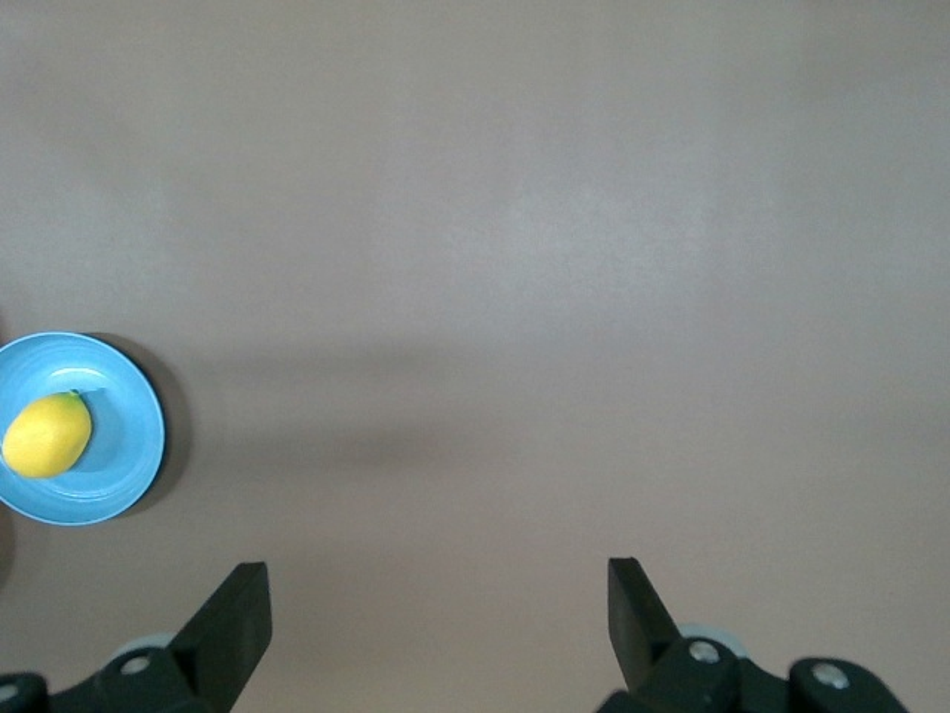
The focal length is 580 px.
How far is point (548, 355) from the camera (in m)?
0.586
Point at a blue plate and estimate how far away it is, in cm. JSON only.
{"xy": [126, 431], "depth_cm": 58.7}
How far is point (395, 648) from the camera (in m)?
0.623
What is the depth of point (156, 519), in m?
0.610
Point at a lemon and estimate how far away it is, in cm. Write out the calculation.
Pixel: (45, 434)
Edges: (23, 410), (74, 461)
Size in the image = √((74 - 23)² + (461 - 410)²) = 72 px
Real size ≈ 6.5 cm
Distance from the camera = focal length × real size / size in the image = 580 × 6.5 / 72 = 52.4 cm
